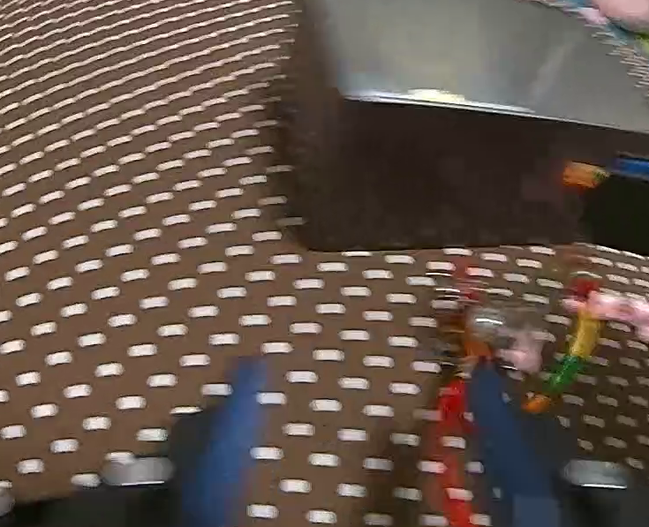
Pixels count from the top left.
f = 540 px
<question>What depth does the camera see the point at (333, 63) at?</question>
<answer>Approx. 15 cm.</answer>
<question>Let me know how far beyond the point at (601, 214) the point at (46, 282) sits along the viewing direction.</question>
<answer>Approx. 5 cm.</answer>
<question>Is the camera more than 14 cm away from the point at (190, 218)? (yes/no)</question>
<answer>Yes.</answer>
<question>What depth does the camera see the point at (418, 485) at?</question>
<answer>Approx. 15 cm.</answer>
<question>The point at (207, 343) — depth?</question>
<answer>Approx. 16 cm.</answer>
